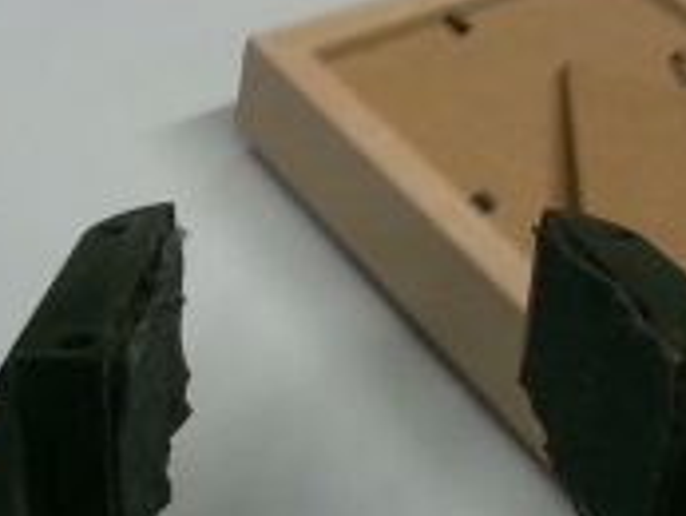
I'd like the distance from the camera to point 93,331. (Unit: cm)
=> 7.6 cm
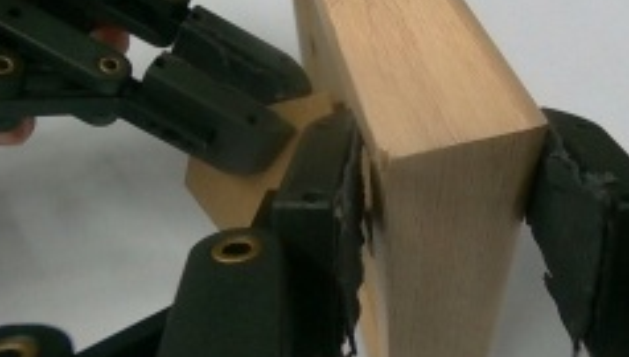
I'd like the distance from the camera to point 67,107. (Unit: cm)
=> 14.2 cm
